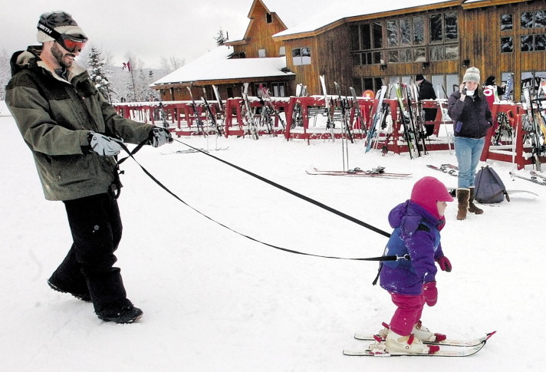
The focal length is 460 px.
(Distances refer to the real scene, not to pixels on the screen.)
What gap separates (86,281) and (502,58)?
76.5 ft

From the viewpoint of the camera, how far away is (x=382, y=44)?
26.6 meters

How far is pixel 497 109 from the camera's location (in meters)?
8.63

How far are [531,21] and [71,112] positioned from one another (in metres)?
23.3

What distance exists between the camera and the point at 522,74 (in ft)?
72.1

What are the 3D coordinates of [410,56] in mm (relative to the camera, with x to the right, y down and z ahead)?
(7631, -7185, 25641)

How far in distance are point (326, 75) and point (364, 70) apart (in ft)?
7.93

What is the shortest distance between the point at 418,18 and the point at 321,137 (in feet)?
48.7

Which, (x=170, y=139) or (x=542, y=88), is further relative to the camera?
(x=542, y=88)

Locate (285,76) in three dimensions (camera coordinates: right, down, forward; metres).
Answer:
(0.82, -7.09, 29.91)

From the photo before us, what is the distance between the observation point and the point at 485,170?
6.38m

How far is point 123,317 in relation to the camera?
3264 millimetres

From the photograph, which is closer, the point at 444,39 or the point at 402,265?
the point at 402,265

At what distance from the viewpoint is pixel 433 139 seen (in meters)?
11.3

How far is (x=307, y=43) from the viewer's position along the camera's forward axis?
27.5 metres

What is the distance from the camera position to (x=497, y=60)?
22078mm

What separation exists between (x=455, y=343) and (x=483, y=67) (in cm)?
2269

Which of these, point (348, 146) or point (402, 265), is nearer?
point (402, 265)

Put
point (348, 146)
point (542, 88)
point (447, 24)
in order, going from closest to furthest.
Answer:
point (542, 88)
point (348, 146)
point (447, 24)

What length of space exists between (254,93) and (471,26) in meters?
14.4

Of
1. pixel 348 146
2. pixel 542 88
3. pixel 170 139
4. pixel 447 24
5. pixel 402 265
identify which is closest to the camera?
pixel 402 265

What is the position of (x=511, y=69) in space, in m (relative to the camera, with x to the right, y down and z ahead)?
(11.31, -5.52, 21.89)

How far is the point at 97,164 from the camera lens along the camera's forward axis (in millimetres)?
3109
